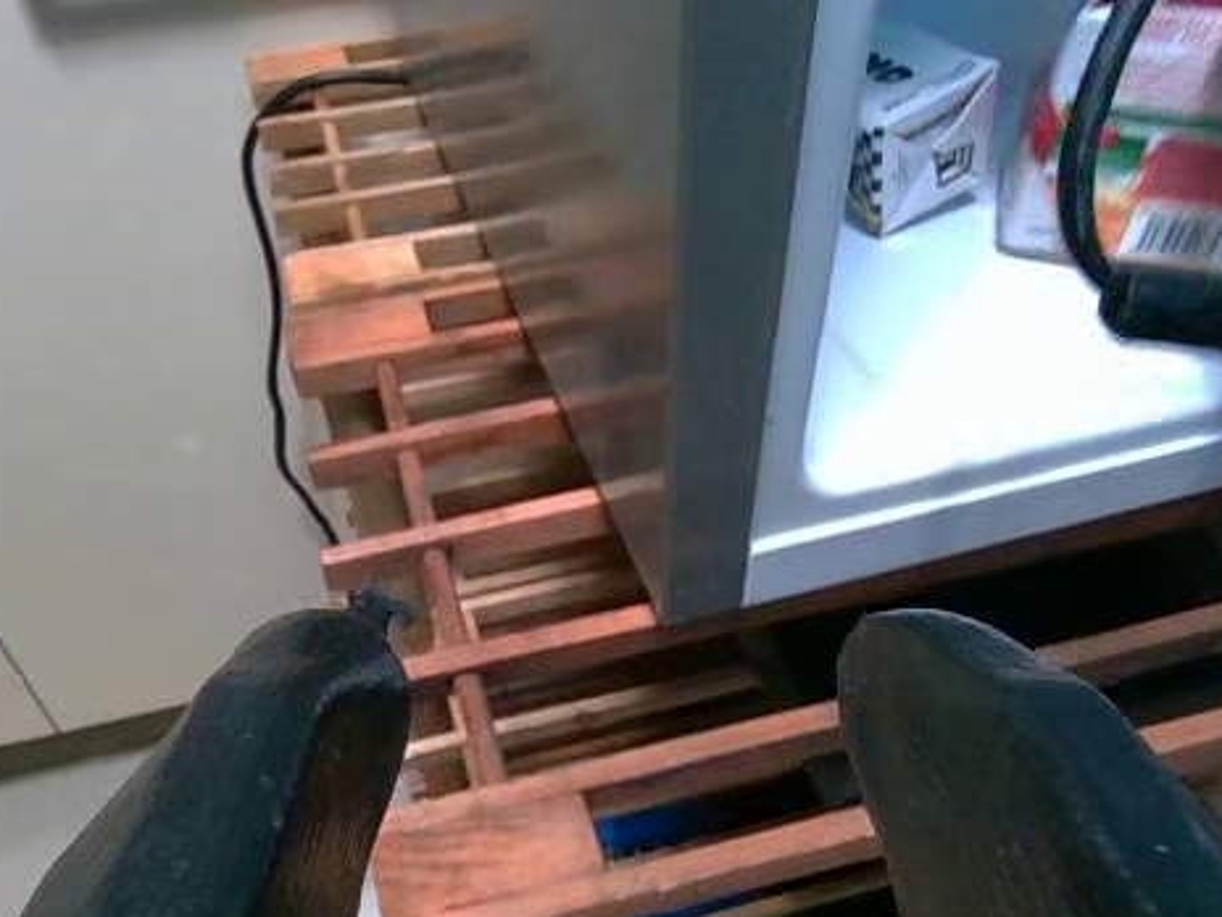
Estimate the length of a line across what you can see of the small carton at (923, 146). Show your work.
Real span: about 5.4 cm
Opposite edges: (913, 220), (938, 39)
Apparent span = sqrt((938 - 913)^2 + (220 - 39)^2) = 183 px
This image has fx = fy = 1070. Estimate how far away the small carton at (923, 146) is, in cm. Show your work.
Distance from the camera = focal length * real span / apparent span = 1070 * 5.4 / 183 = 31.6 cm
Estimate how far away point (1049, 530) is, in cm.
30.0
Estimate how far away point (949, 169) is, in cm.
33.3
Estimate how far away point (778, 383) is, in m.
0.235
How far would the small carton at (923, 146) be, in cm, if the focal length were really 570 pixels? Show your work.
Distance from the camera = focal length * real span / apparent span = 570 * 5.4 / 183 = 16.8 cm
